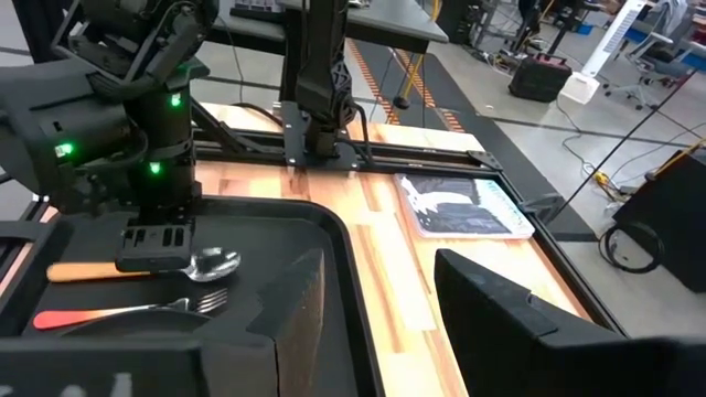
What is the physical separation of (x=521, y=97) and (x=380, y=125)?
12.057ft

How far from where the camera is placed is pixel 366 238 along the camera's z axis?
1.747ft

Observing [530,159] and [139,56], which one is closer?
[139,56]

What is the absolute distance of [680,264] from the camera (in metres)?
2.025

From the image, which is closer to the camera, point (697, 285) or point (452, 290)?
point (452, 290)

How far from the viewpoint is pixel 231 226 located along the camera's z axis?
1.598 feet

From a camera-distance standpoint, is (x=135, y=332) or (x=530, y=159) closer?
(x=135, y=332)

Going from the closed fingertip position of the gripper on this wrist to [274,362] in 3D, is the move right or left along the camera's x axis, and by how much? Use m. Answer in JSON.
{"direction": "left", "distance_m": 0.023}

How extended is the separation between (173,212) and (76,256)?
0.158m

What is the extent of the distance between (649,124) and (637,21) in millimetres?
1393

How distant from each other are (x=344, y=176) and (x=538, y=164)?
2604 millimetres

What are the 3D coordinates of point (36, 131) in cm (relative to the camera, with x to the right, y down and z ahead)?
(-18.8, -4.1, 21.1)

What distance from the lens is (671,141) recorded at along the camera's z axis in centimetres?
377.0

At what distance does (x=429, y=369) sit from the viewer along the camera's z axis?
40.1 centimetres

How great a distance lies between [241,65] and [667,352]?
10.206 feet

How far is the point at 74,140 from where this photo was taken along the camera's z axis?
229 millimetres

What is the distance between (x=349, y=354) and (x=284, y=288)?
0.351 m

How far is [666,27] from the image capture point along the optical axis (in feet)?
14.260

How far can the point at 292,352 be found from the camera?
0.068 metres

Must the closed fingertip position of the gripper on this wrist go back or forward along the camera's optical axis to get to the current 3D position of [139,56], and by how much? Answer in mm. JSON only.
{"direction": "forward", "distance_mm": 132}

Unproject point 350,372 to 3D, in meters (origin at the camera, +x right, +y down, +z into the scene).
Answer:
(0.000, 0.184, 0.379)

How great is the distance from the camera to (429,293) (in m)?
0.482

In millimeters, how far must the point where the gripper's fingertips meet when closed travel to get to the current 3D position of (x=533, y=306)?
47

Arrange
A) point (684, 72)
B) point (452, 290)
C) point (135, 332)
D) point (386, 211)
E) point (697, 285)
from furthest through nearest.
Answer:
point (684, 72) > point (697, 285) > point (386, 211) > point (135, 332) > point (452, 290)

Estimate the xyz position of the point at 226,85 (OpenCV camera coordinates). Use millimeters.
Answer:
(-887, -821, 2537)

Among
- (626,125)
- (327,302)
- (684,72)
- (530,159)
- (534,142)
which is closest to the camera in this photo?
(327,302)

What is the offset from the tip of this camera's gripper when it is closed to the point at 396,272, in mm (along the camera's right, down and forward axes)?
(53, 83, 388)
